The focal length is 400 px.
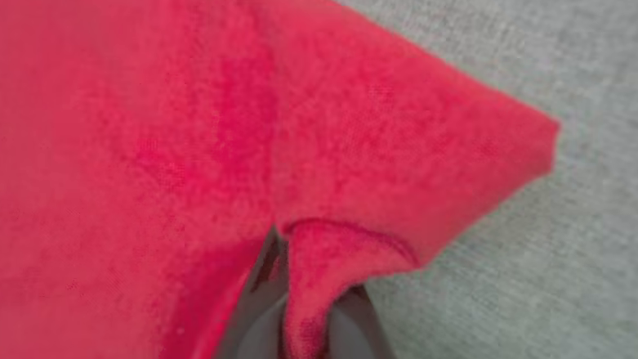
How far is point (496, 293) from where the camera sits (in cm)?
9.8

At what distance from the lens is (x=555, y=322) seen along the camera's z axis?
94mm

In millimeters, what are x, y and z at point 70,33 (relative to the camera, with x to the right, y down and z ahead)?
(-88, -52, 136)

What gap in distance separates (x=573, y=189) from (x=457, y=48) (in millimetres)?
44

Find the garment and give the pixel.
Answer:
(135, 147)

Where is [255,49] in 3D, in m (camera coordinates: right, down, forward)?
(-0.017, -0.035, 0.108)

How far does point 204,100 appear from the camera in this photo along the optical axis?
0.114m

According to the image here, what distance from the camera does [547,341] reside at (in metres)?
0.094

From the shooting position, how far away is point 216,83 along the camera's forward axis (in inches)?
4.44

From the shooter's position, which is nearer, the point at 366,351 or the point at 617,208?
the point at 366,351

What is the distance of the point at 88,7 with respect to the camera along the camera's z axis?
0.133 m

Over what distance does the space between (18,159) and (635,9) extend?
189 mm

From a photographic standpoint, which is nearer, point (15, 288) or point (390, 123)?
point (390, 123)

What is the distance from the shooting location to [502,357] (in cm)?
9.7

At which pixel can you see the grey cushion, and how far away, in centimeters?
[623, 147], 9.4 centimeters

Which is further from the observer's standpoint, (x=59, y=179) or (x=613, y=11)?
(x=59, y=179)

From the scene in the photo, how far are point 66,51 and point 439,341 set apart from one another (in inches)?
5.97

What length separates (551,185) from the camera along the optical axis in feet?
0.320
